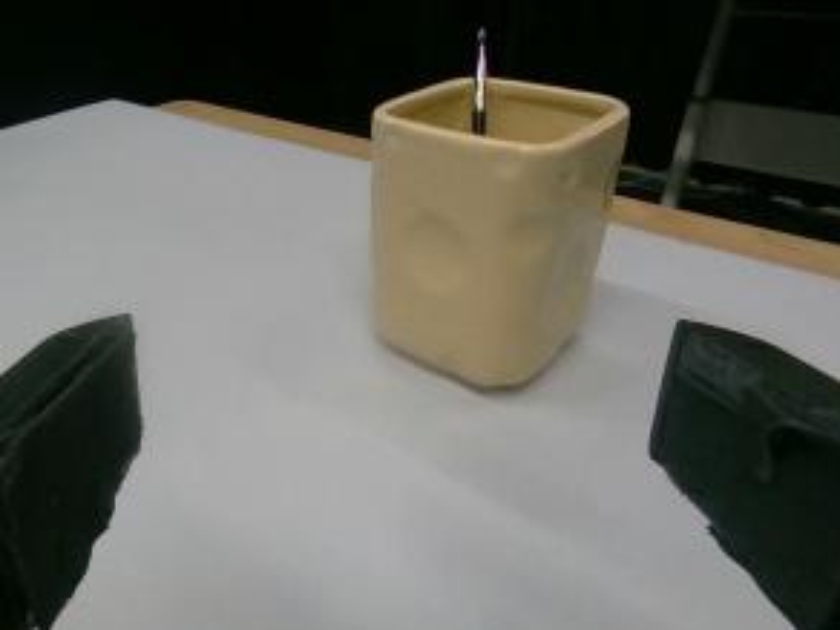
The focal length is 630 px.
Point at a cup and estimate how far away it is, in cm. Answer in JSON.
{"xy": [493, 225], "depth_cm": 22.3}
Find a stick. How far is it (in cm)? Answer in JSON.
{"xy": [478, 79], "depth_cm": 28.0}
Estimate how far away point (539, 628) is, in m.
0.184
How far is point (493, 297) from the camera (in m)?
0.239
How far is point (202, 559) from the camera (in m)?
0.207
